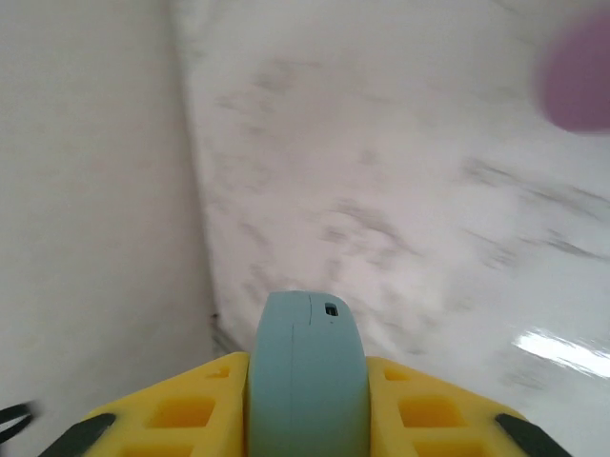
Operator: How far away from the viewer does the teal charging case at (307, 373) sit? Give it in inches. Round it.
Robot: Approximately 3 inches.
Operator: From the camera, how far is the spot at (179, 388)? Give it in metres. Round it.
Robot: The spot at (179, 388) sits about 0.07 metres away.
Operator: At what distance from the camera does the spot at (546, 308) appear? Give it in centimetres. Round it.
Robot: Close to 18 centimetres.
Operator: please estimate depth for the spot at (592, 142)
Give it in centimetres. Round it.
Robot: 15 centimetres or so.
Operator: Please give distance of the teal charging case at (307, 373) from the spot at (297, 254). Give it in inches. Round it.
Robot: It's about 12 inches.
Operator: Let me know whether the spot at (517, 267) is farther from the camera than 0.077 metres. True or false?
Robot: true
